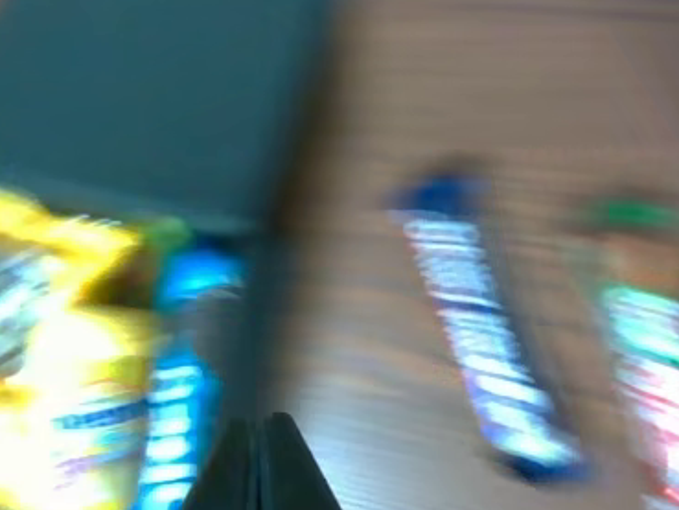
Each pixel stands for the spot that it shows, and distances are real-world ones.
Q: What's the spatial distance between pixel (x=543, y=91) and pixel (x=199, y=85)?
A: 163 millimetres.
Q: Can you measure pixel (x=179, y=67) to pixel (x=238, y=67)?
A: 31 millimetres.
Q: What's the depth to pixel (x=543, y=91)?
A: 297 millimetres.
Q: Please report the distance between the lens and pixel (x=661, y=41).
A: 288 millimetres.
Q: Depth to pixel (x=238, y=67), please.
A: 279 millimetres.
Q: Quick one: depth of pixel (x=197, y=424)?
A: 262 millimetres.
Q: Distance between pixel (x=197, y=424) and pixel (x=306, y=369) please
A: 70 millimetres.
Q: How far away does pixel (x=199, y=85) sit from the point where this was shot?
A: 277 millimetres.
